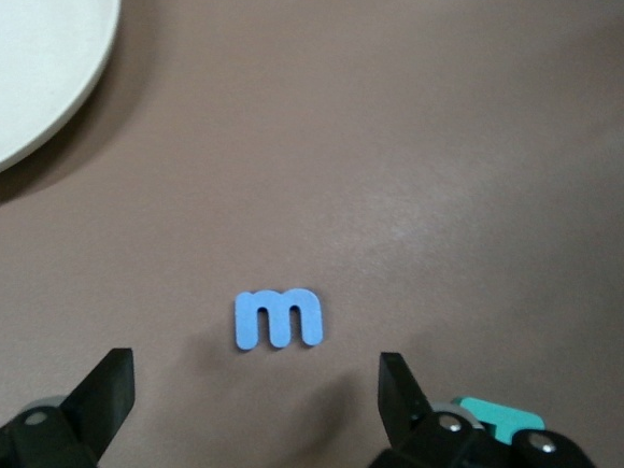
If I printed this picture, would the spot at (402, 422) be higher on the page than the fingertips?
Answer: No.
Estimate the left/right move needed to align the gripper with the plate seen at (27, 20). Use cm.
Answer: Left 12.9 cm.
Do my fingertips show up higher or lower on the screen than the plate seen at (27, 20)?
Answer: Lower.
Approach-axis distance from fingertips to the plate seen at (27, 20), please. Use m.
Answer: 0.074 m.
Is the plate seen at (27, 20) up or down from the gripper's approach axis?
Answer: Up.
